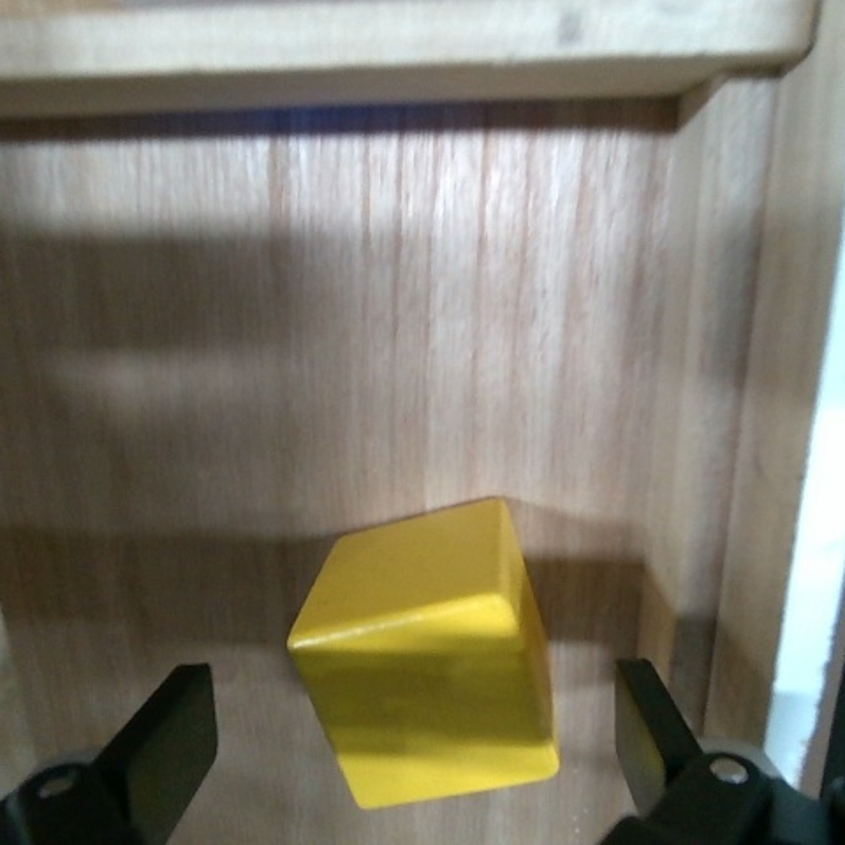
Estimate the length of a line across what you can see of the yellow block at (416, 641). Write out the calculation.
Physical size ≈ 6.7 cm
Opposite edges: (386, 525), (456, 794)
Apparent size = √((456 - 386)² + (794 - 525)²) = 278 px
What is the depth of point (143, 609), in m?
0.20
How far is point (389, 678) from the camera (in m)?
0.14
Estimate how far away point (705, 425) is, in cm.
13.7
